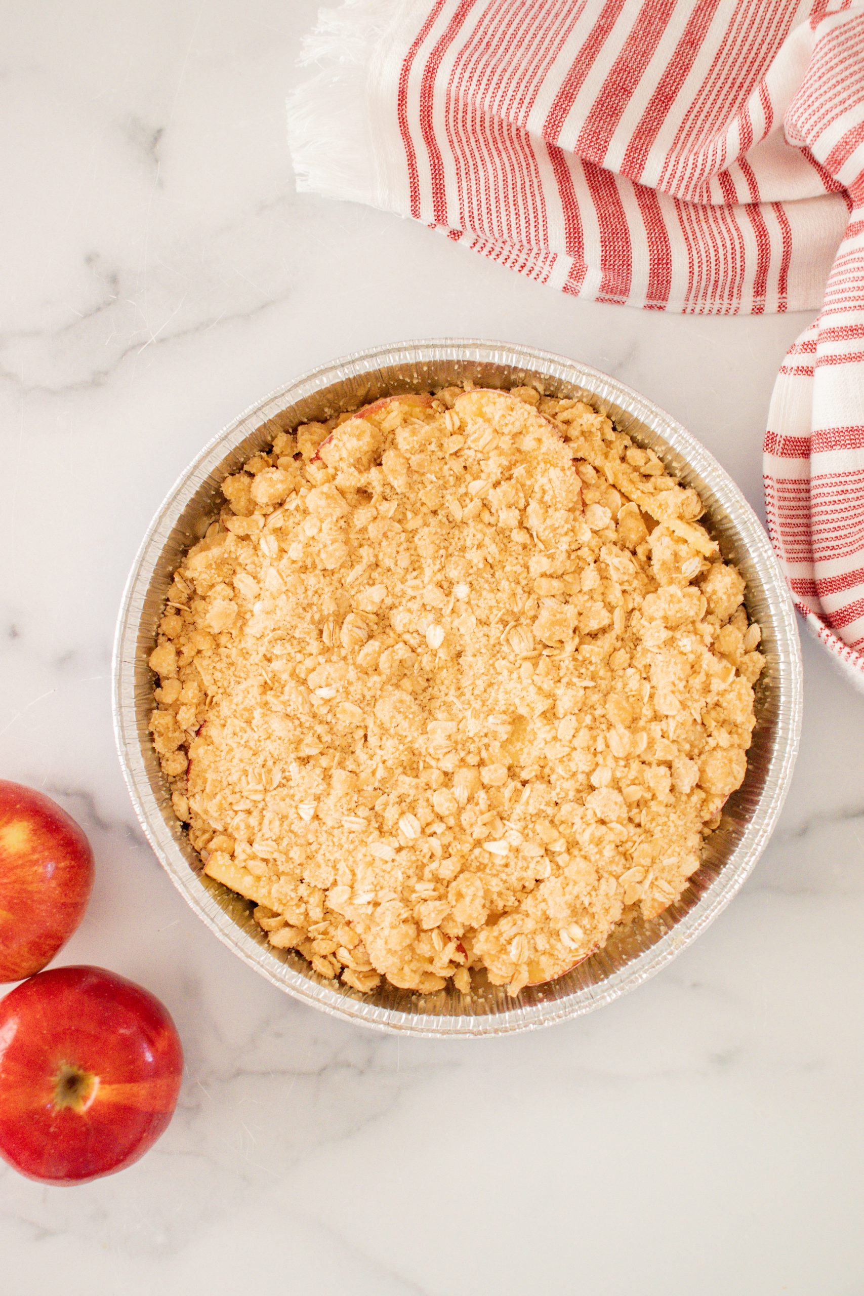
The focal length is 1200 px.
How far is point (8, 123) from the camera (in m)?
0.449
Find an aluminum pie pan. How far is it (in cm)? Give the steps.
Position in the image: (719, 846)
Edge pixels: (269, 396), (657, 971)
Span in pixels = √((657 - 269)² + (971 - 396)²) = 694 px
Actual span ≈ 23.0 cm
Distance = focal length · actual span / span in pixels = 1200 · 23.0 / 694 = 39.8 cm
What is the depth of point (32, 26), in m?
0.450
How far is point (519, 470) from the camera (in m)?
0.384
